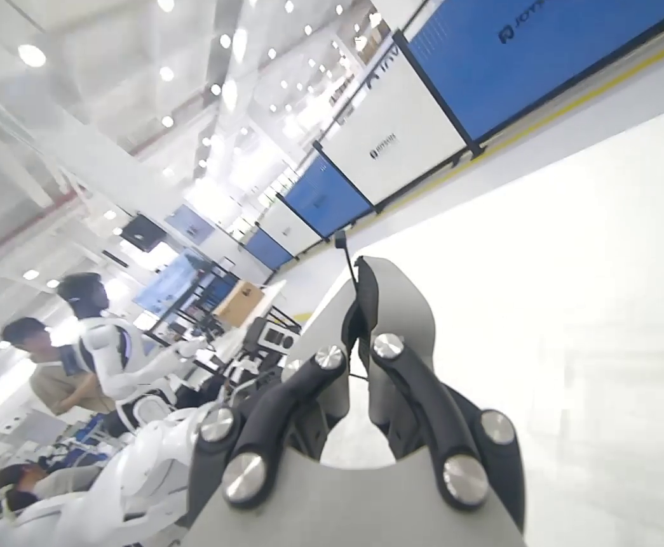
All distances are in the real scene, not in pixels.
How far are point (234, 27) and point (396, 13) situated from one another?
3598 mm

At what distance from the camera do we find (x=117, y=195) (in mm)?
5011

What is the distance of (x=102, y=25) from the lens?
4865mm

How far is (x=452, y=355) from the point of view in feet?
1.112

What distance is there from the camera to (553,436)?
19.9 cm

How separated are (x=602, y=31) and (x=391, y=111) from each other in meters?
1.396

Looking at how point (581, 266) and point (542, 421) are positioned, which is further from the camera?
point (581, 266)

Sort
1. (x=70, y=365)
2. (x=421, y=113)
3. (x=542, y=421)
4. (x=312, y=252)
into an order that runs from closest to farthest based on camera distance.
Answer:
(x=542, y=421) → (x=70, y=365) → (x=421, y=113) → (x=312, y=252)

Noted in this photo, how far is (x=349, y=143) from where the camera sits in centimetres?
291.0

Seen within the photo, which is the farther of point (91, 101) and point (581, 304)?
point (91, 101)

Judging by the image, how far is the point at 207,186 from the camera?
20.229ft

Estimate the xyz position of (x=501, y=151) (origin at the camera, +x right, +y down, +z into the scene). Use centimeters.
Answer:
(127.5, -89.9, 198.3)

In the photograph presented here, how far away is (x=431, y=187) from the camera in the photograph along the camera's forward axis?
8.508 feet

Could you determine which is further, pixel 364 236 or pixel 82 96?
pixel 82 96

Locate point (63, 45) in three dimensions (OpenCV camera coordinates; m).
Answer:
(-3.837, -3.322, 4.732)

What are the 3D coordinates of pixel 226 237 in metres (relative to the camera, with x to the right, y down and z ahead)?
(-1.827, -0.673, 5.511)

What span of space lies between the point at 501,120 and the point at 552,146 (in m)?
0.648

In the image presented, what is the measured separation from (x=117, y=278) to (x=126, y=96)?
3287 mm

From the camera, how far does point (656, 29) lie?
4.483 ft

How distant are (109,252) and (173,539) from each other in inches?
216.98

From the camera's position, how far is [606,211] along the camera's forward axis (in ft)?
0.978

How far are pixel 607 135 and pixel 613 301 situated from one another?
173.5cm

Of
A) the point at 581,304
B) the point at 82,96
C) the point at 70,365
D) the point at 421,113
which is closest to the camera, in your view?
the point at 581,304
